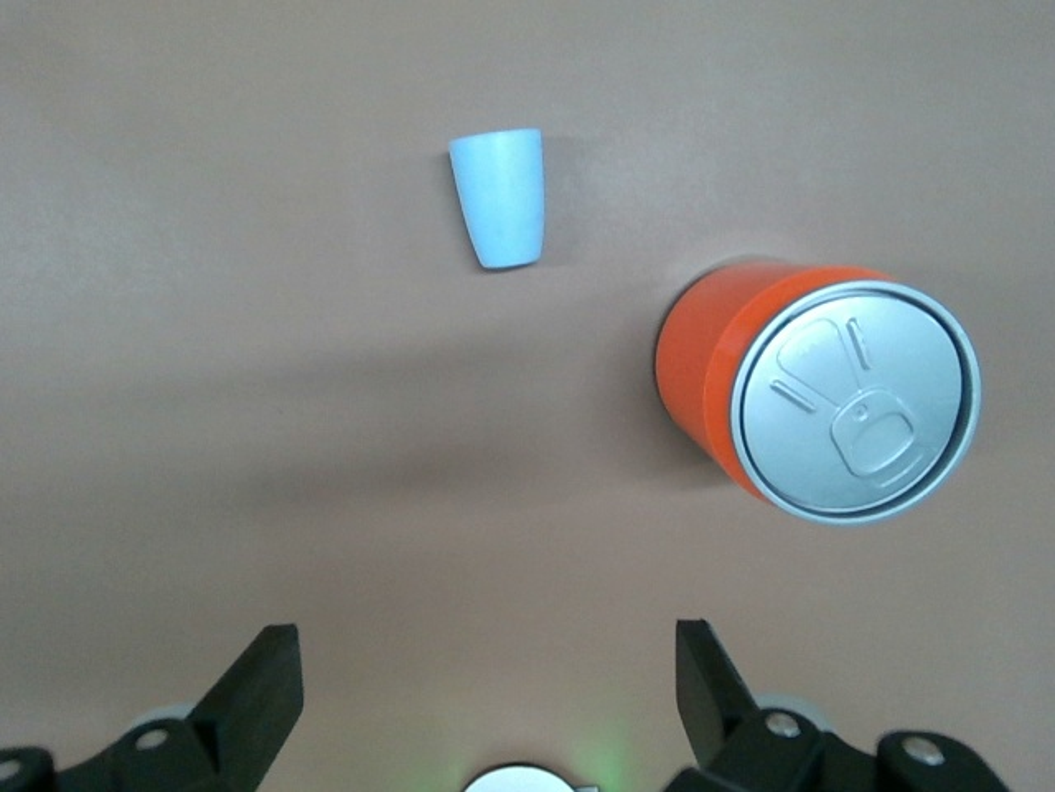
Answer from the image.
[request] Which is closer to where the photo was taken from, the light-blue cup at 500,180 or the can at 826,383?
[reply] the can
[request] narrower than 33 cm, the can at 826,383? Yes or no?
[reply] yes
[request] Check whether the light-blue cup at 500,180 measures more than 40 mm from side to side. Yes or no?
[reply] yes
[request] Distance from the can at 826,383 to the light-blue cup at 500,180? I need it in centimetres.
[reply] 29 cm
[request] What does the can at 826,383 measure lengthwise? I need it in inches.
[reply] 10 in
